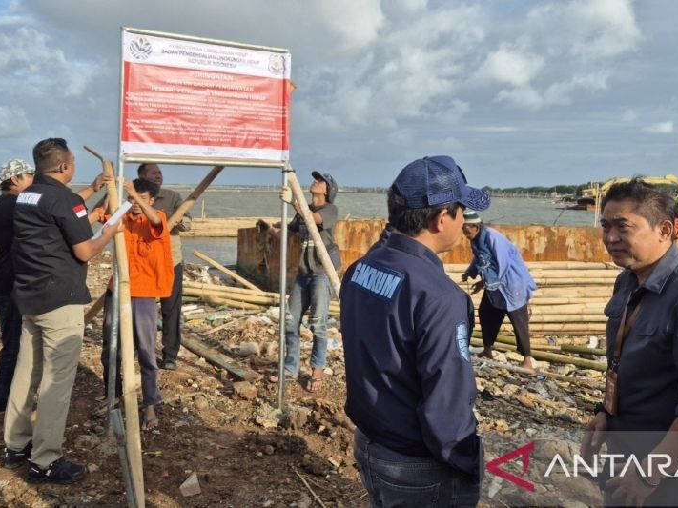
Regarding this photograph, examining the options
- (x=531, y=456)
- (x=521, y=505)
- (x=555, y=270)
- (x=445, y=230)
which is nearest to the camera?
(x=445, y=230)

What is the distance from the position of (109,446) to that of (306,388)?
6.33ft

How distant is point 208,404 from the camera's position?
198 inches

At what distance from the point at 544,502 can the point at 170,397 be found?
322 centimetres

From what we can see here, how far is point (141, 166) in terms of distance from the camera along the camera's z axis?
4.99 m

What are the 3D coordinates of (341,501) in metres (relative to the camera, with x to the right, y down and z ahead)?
(0.02, 1.57, 3.61)

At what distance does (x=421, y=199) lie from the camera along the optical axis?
195 centimetres

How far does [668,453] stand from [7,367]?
4764 millimetres

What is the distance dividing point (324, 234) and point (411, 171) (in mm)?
3719

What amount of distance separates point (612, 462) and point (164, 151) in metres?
3.26

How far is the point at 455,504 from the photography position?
75.5 inches

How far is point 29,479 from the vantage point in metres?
3.75

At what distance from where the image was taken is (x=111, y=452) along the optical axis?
420 cm

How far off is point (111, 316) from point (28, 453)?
112cm

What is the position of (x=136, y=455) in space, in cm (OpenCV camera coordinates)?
(-116, 115, 327)

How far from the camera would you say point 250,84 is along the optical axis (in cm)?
428

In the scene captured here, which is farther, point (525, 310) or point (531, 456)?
point (525, 310)

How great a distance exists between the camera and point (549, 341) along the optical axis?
9.01 metres

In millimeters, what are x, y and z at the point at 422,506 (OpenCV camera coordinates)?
(282, 849, 1910)

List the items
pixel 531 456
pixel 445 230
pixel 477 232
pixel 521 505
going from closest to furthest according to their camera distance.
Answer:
pixel 445 230, pixel 521 505, pixel 531 456, pixel 477 232

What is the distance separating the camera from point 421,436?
188 centimetres

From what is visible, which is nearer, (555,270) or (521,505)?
(521,505)

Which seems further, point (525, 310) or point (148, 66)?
point (525, 310)
